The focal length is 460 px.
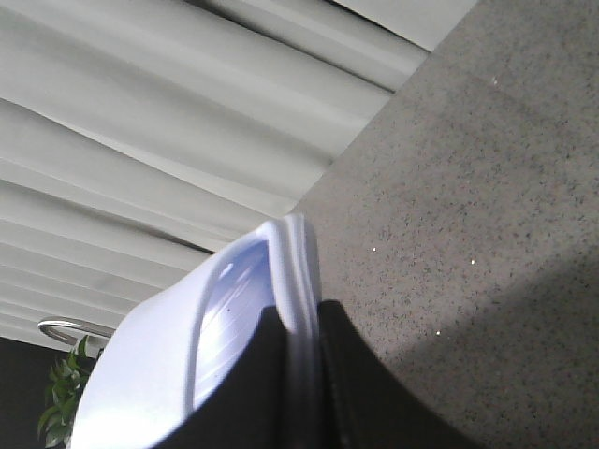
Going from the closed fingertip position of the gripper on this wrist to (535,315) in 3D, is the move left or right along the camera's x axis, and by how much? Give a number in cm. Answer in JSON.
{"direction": "right", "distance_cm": 14.2}

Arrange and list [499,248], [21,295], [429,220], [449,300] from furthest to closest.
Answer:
[21,295]
[429,220]
[449,300]
[499,248]

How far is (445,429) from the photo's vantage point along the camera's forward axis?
6.4cm

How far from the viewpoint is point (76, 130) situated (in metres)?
0.75

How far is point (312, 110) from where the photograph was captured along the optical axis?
0.66 metres

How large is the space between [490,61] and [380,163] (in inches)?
7.01

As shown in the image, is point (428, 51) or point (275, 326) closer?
point (275, 326)

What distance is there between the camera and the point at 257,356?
0.287 feet

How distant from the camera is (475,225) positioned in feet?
1.19

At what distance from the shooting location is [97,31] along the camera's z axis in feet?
2.01

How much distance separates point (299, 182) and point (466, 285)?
46.4 centimetres

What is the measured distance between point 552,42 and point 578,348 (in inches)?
9.29

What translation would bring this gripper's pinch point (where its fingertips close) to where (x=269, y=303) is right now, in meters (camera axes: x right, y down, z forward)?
(-0.013, 0.000, 0.045)

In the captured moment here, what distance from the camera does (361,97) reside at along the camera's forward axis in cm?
62.0

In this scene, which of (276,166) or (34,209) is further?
(34,209)

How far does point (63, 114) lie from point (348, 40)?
450mm

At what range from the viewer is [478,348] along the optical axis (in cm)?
31.6

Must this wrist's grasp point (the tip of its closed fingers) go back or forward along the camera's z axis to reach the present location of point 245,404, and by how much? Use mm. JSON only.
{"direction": "back", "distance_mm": 45}

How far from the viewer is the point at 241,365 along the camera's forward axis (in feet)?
0.28

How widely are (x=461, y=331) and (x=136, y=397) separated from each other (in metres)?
0.25

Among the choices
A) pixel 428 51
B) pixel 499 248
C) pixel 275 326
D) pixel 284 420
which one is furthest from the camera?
pixel 428 51

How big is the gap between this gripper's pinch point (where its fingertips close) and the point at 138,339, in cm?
8.2

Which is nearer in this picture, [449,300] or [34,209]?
[449,300]

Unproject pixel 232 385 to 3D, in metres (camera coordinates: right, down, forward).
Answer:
(-0.012, 0.029, 0.078)

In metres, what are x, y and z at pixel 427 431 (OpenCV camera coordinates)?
(0.017, 0.030, 0.063)

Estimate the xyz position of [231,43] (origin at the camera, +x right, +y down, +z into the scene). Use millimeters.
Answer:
(-90, -216, 581)

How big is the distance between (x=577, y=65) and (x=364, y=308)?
0.931ft
